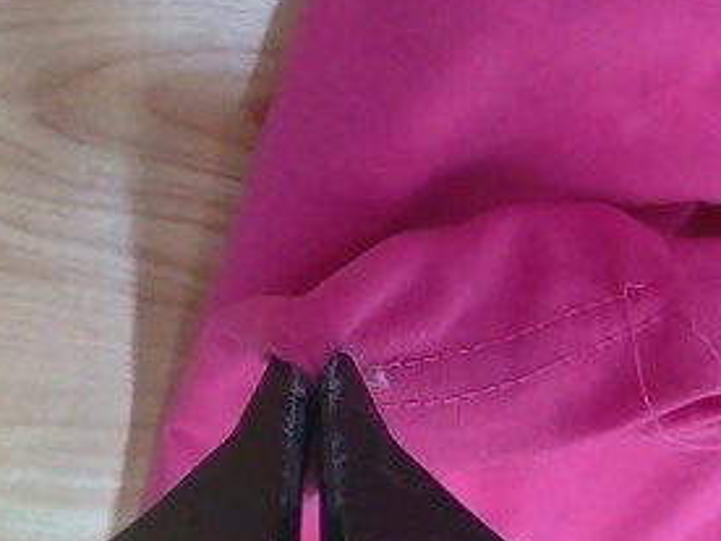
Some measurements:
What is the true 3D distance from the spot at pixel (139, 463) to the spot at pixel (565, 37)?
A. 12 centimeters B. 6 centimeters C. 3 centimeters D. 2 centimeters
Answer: A
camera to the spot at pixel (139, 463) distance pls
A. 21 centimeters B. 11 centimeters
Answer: A
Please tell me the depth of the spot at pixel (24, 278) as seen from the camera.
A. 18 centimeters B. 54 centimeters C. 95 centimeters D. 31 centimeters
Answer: A
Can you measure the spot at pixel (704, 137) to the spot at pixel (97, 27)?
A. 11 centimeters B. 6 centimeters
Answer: A
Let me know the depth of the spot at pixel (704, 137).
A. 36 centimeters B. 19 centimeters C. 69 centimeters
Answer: B
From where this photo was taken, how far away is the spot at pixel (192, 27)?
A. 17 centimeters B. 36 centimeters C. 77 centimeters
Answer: A
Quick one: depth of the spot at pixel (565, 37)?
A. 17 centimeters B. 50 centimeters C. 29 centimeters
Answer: A
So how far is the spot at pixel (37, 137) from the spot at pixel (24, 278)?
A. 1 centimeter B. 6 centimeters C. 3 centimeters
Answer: C
